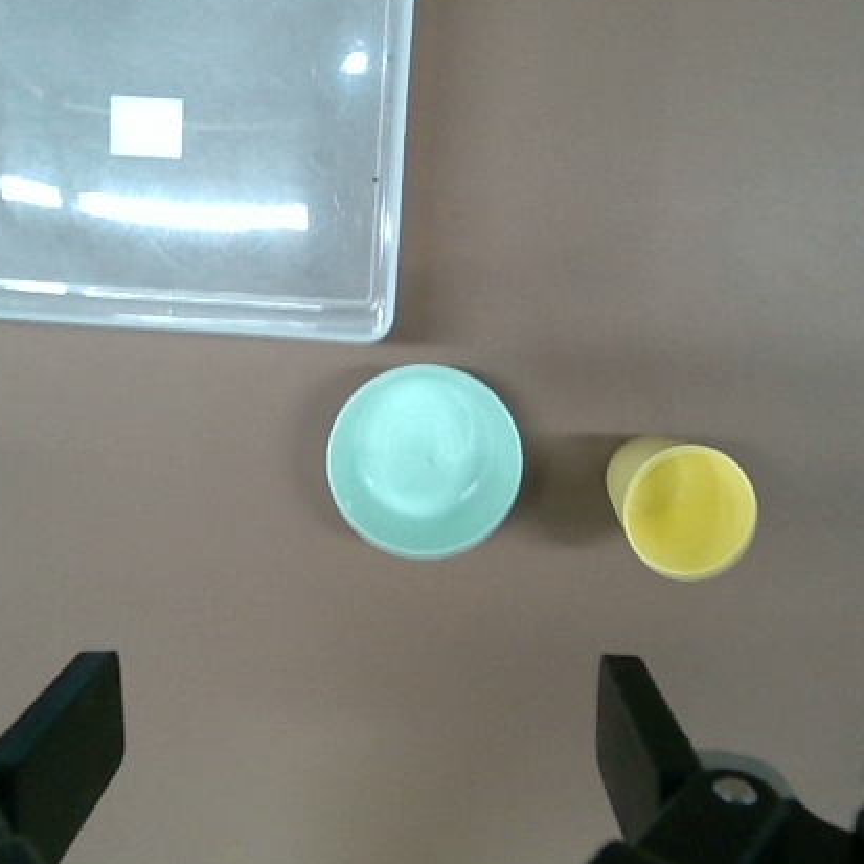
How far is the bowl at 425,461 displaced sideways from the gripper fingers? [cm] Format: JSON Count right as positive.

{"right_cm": 2.0}

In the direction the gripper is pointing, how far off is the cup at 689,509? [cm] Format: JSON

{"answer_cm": 34.8}

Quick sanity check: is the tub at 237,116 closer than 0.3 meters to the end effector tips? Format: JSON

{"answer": false}

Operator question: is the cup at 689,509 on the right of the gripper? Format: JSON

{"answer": true}

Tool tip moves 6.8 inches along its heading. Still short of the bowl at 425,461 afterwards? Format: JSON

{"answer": true}

